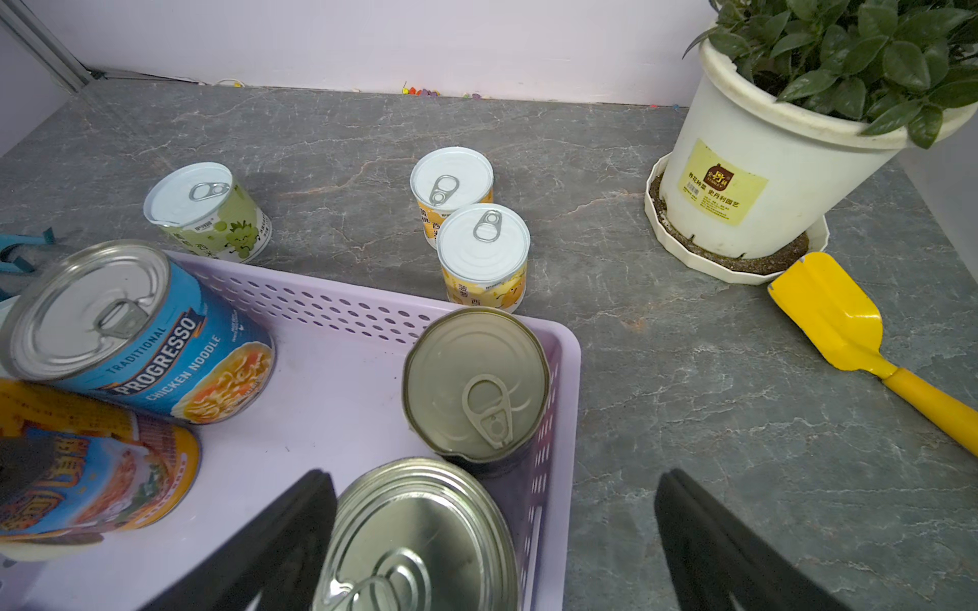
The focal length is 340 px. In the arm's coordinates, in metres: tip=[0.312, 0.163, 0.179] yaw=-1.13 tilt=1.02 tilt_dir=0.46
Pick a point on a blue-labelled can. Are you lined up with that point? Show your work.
Blue-labelled can: at (117, 329)
Spot straight below the gripper: (497, 504)
Gap right in the image ≈ -0.206 m
Gap up in the image ≈ 0.076 m
Image right, in the arm's axes = (cos(yaw), sin(yaw)) = (cos(-1.13), sin(-1.13)) = (0.427, -0.904)
Image up, in the arm's axes = (-sin(yaw), cos(yaw)) = (0.904, 0.427)
Move = gap right × image right + gap up × image up = -0.206 × (0.427, -0.904) + 0.076 × (0.904, 0.427) = (-0.019, 0.219) m
New position = tip + move = (0.312, 0.163) + (-0.019, 0.219) = (0.293, 0.382) m
Distance to move = √((-0.019)² + 0.219²) = 0.220 m
Lined up (within 0.02 m)? 0.220 ≥ 0.02, so no
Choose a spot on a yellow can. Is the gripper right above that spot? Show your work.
Yellow can: at (453, 172)
Spot straight below the gripper: (497, 504)
Gap right in the image ≈ -0.040 m
Gap up in the image ≈ 0.248 m
Image right, in the arm's axes = (cos(yaw), sin(yaw)) = (cos(-1.13), sin(-1.13)) = (0.427, -0.904)
Image up, in the arm's axes = (-sin(yaw), cos(yaw)) = (0.904, 0.427)
Move = gap right × image right + gap up × image up = -0.040 × (0.427, -0.904) + 0.248 × (0.904, 0.427) = (0.207, 0.142) m
New position = tip + move = (0.312, 0.163) + (0.207, 0.142) = (0.519, 0.305) m
Distance to move = √(0.207² + 0.142²) = 0.251 m
Lined up (within 0.02 m)? 0.251 ≥ 0.02, so no
